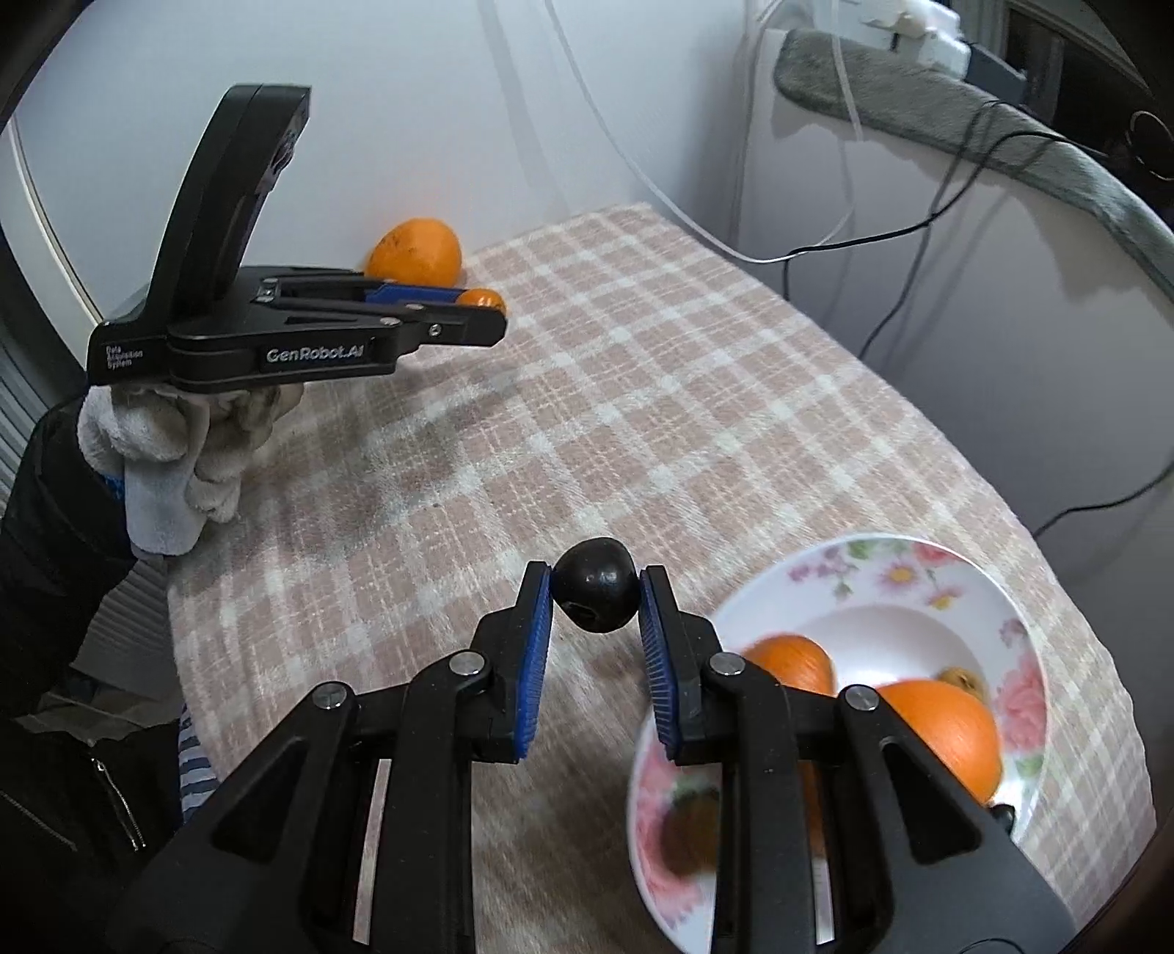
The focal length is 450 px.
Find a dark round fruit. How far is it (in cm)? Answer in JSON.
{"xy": [593, 584], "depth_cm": 10.8}
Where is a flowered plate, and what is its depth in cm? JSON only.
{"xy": [894, 607], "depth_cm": 14.2}
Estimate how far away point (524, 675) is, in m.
0.076
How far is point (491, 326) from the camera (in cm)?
19.5
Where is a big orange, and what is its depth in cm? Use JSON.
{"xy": [422, 249], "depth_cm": 26.8}
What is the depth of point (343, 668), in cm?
16.0
